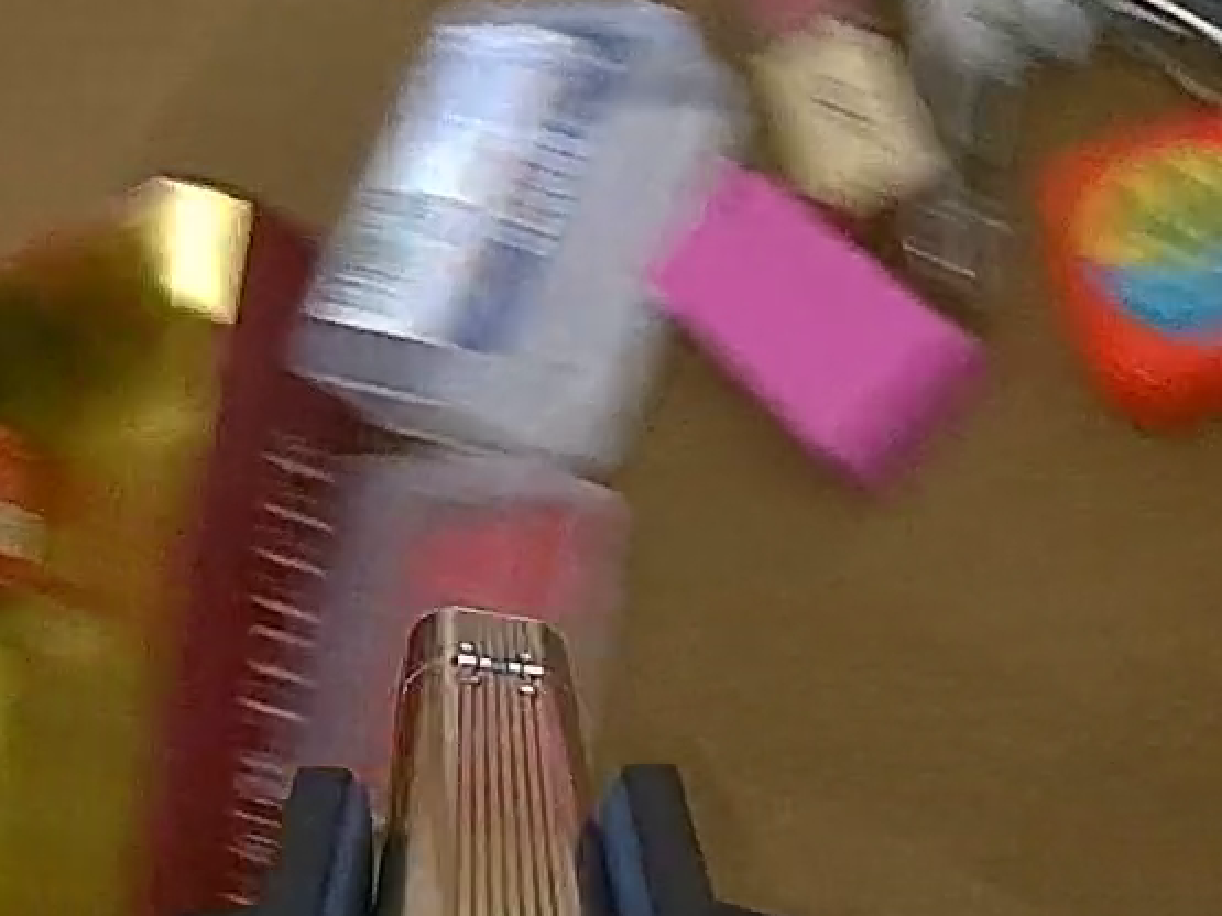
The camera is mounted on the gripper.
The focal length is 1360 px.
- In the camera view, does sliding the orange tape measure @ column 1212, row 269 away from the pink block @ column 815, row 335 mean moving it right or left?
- right
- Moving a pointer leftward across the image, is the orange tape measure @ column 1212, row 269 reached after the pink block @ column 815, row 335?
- no
